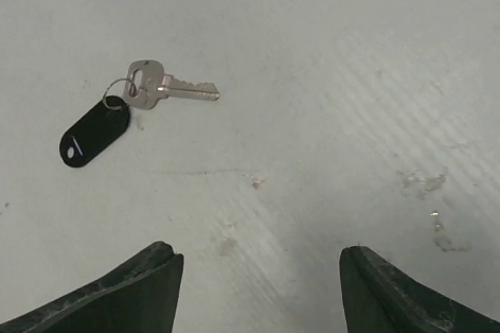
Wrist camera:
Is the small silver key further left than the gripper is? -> Yes
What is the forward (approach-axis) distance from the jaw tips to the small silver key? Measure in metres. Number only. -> 0.10
